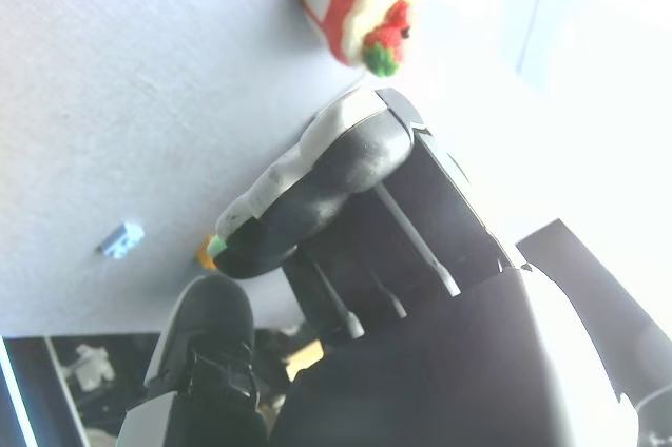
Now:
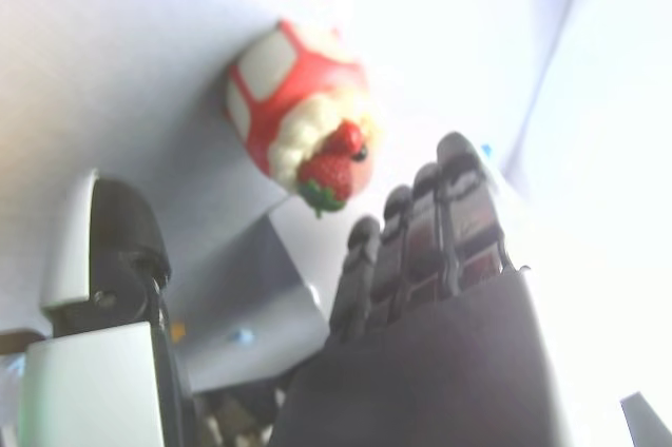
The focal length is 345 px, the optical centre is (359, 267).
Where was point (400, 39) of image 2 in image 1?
out of view
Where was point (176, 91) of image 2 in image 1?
out of view
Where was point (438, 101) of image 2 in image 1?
[453, 15]
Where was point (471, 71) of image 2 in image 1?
out of view
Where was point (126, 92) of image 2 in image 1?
out of view
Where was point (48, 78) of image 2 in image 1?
out of view
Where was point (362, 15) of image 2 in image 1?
out of view
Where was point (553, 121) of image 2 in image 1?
[548, 43]
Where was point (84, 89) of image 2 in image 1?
out of view
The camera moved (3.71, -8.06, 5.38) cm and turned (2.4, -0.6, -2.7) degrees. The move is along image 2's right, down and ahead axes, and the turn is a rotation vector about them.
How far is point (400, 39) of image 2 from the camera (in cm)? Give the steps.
Match in image 1: out of view, so can't triangulate
Depth by eye ≈ 18.4 cm
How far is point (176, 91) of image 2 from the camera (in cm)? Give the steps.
Match in image 1: out of view, so can't triangulate
Depth by eye ≈ 14.4 cm
